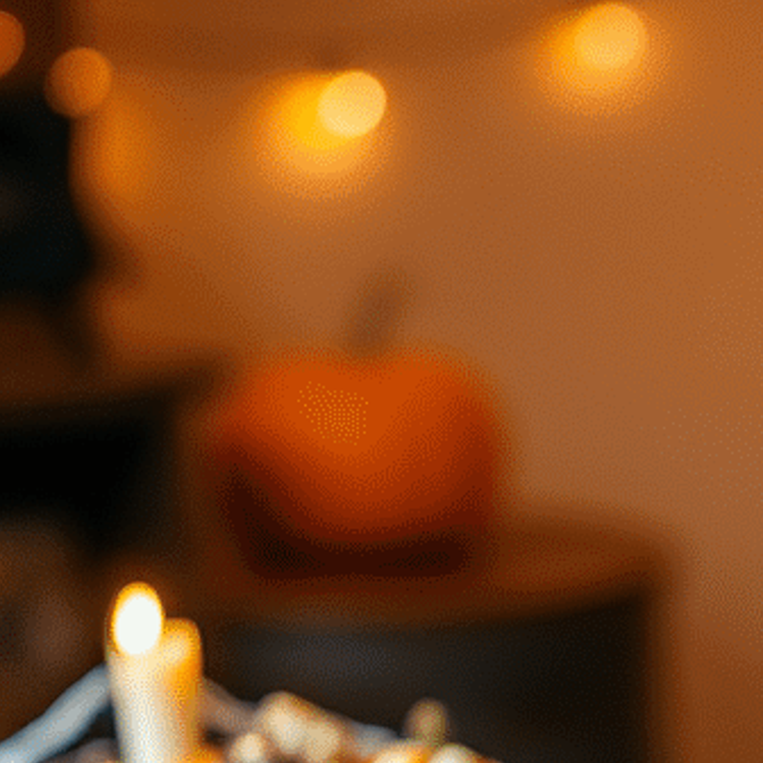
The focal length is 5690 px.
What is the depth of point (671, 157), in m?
4.879
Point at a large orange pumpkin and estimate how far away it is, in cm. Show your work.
Pixel: (357, 459)
Opposite edges: (203, 453), (502, 462)
Size in the image = √((502 - 203)² + (462 - 453)²) = 299 px
Actual size ≈ 22.9 cm
Distance = focal length · actual size / size in the image = 5690 · 22.9 / 299 = 435.8 cm
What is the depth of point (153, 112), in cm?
456.2
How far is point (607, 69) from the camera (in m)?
4.816
